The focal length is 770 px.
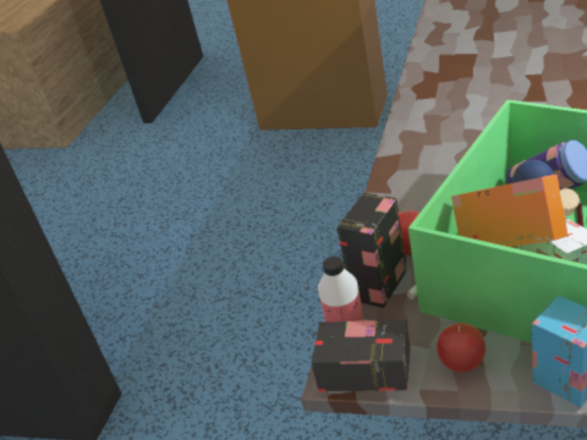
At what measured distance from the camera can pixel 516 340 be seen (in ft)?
3.721

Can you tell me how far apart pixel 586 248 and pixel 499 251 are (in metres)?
0.165

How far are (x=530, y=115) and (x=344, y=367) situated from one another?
59.1 centimetres

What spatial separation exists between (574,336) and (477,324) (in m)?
0.217

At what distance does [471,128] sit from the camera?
5.365ft

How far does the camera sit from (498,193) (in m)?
1.124

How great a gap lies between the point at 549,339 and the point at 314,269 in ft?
5.094

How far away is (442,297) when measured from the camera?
1.175m

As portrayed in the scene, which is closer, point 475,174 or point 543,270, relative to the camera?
point 543,270

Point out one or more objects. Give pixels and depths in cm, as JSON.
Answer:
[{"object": "box", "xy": [570, 350], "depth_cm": 96.8}, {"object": "bottle", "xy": [339, 292], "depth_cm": 113.3}]

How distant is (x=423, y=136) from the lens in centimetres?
164.8

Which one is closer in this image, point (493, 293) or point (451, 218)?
point (493, 293)

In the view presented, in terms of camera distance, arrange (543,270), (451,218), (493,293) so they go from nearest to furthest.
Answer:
(543,270), (493,293), (451,218)

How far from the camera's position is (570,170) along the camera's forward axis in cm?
125.7

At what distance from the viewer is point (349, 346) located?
1.109m

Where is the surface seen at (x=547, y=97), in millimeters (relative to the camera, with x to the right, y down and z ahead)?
(568, -276, 1683)

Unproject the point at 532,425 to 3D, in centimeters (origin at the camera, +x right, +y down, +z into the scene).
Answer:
(59.0, 51.0, 186.8)

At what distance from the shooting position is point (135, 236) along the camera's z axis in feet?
9.407
